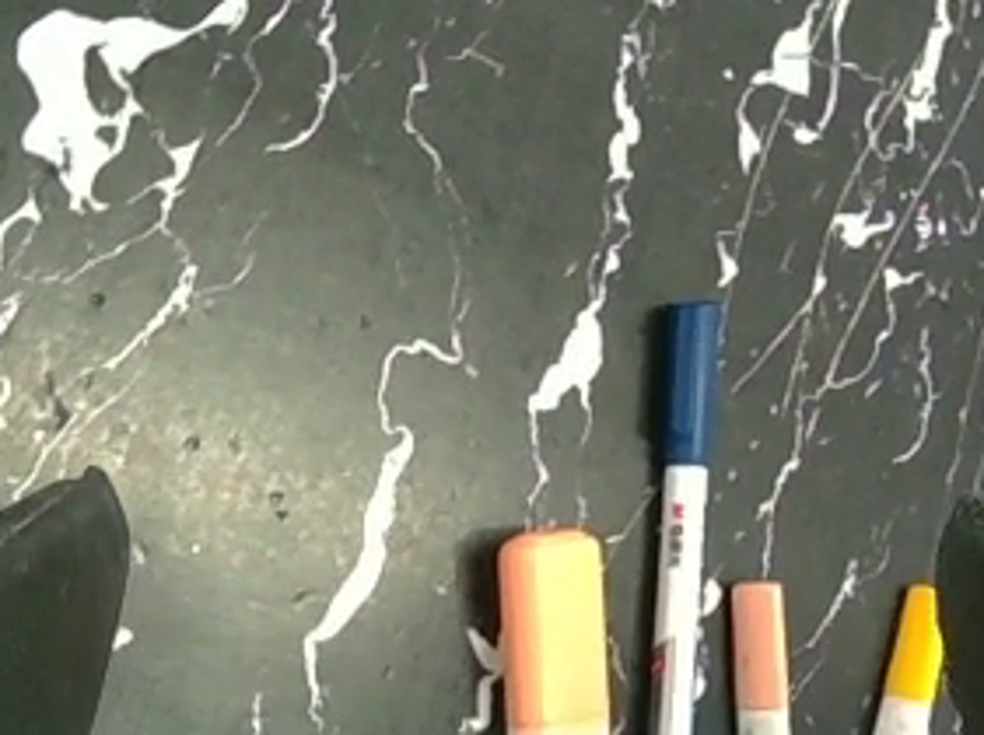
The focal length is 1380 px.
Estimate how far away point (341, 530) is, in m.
0.291
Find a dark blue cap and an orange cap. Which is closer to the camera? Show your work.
Dark blue cap: at (691, 327), depth ≈ 33.0 cm
Orange cap: at (551, 572), depth ≈ 29.5 cm
Comparison: 29.5 < 33.0
Closer: orange cap
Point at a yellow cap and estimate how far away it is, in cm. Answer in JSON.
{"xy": [901, 677], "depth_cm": 35.8}
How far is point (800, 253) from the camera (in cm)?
36.3
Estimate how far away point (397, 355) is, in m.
0.301
